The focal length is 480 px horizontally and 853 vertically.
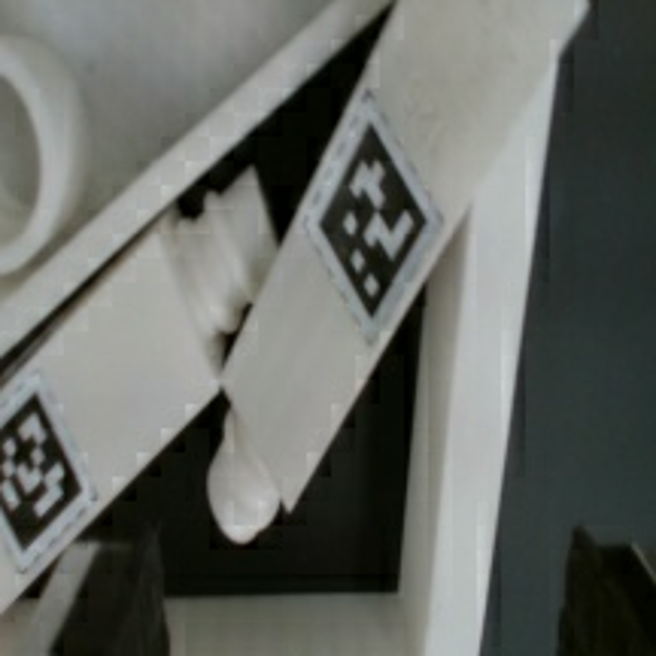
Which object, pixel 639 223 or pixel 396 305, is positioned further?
pixel 639 223

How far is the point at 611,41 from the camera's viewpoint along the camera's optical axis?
16.5 cm

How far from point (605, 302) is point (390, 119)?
0.118 meters

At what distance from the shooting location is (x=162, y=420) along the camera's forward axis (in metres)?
0.136

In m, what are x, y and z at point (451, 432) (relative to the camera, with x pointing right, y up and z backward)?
(0.038, -0.018, -0.148)

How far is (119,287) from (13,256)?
0.025 meters

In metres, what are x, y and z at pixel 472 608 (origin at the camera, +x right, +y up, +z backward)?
(0.048, -0.053, -0.160)

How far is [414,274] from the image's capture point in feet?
0.375

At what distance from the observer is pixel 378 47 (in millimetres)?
111

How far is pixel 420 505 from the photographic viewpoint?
0.169 metres

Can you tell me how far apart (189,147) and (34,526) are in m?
0.076

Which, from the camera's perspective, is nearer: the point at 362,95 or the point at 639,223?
the point at 362,95

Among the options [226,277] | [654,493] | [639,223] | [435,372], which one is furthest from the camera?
[654,493]

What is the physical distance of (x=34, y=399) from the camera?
5.17 inches

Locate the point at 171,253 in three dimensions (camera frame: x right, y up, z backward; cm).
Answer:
(-4.2, 1.1, -13.1)

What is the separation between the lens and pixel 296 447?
133 mm

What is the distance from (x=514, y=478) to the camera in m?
0.190

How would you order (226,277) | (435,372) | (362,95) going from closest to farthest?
(362,95)
(226,277)
(435,372)

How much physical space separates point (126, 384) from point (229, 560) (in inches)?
2.49

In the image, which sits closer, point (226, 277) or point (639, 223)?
point (226, 277)

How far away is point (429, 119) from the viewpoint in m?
0.108

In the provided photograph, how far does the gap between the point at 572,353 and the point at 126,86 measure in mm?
165

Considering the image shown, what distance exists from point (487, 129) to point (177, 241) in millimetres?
83
